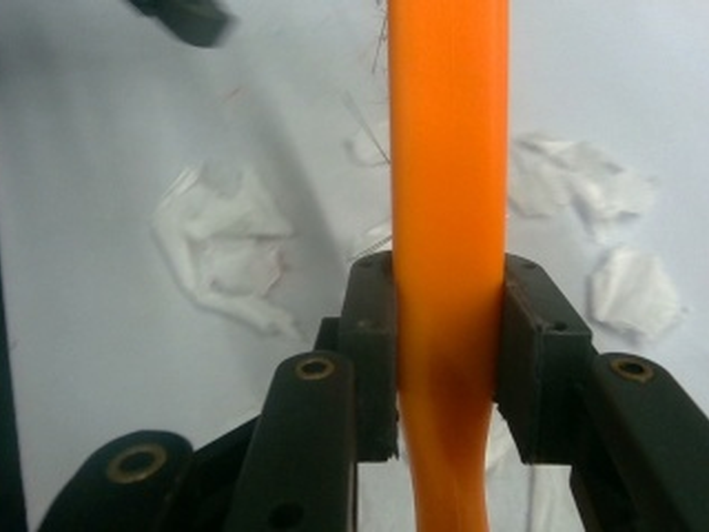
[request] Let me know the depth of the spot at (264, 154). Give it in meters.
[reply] 0.258
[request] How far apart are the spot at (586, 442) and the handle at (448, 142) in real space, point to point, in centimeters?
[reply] 5.5
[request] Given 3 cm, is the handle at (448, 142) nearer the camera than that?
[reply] no
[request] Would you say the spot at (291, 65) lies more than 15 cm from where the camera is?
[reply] yes
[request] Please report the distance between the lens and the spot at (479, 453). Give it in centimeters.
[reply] 10.2
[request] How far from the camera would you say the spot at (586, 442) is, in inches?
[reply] 2.8
